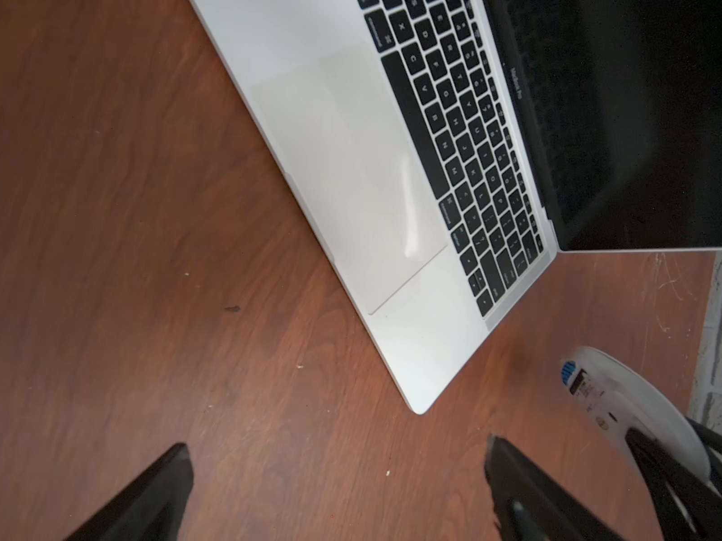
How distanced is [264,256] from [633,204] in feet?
0.908

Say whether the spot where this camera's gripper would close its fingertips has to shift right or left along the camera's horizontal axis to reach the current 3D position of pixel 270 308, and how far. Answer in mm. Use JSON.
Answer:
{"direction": "left", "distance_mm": 45}

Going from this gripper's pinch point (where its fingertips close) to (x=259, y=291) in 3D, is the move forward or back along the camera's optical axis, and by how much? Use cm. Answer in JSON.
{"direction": "forward", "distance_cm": 7.1}

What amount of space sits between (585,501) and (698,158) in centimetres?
37.0

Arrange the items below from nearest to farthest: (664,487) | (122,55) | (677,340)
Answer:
(122,55) < (664,487) < (677,340)

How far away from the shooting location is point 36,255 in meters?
0.117

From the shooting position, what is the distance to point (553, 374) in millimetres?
325

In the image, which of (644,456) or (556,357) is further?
(556,357)

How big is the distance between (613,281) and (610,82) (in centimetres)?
25.3

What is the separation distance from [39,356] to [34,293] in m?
0.025

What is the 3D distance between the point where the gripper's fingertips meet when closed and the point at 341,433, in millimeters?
112

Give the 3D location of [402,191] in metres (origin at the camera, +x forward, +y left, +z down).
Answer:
(0.210, -0.027, -0.050)

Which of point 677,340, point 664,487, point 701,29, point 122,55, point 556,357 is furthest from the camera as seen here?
point 677,340

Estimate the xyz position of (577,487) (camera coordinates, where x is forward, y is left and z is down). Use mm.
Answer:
(363, -250, 236)

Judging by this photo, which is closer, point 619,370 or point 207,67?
point 207,67

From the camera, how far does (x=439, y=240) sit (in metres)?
0.230

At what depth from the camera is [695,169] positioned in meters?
0.214

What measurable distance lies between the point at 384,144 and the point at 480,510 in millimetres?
301

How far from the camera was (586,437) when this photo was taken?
1.212 feet

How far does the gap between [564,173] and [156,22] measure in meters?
0.299

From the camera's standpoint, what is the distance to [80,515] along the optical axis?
126mm

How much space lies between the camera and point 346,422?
0.197 meters

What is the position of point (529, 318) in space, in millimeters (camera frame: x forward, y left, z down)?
(299, -159, 43)

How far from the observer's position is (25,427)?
11.6cm

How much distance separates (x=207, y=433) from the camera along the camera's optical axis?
0.153 metres

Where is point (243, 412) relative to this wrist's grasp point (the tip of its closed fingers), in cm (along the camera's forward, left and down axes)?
(6.8, 5.9, 2.1)

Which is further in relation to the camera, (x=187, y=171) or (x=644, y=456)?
(x=644, y=456)
